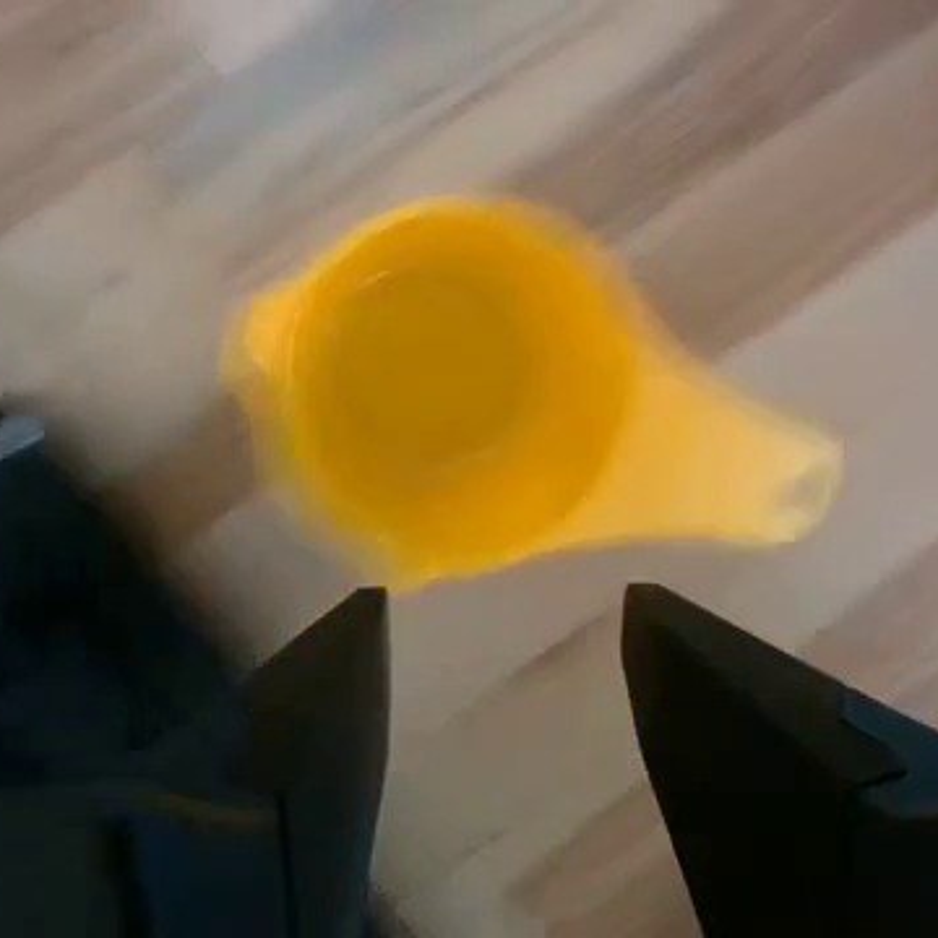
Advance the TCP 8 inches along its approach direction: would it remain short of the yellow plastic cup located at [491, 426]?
No.

